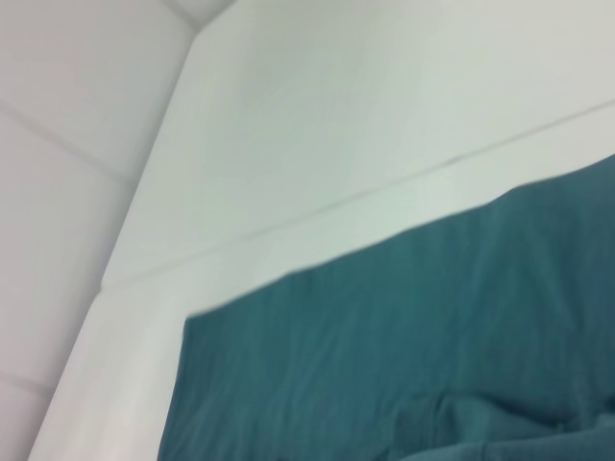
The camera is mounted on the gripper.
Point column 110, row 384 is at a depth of 77.7 cm.
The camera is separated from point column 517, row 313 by 38.1 cm.
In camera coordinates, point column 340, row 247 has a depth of 55.6 cm.
